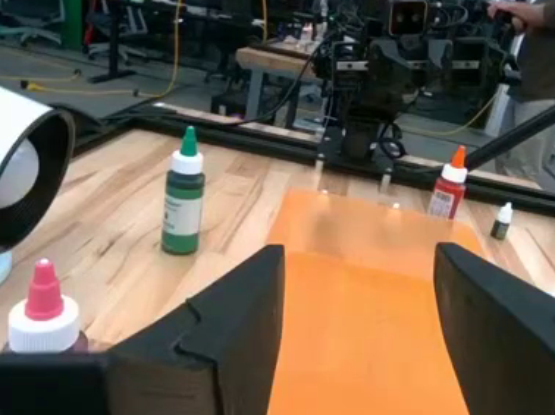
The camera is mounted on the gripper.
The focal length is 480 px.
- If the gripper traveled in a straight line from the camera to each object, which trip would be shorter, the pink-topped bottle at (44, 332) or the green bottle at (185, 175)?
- the pink-topped bottle
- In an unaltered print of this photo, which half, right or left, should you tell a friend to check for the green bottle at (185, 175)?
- left
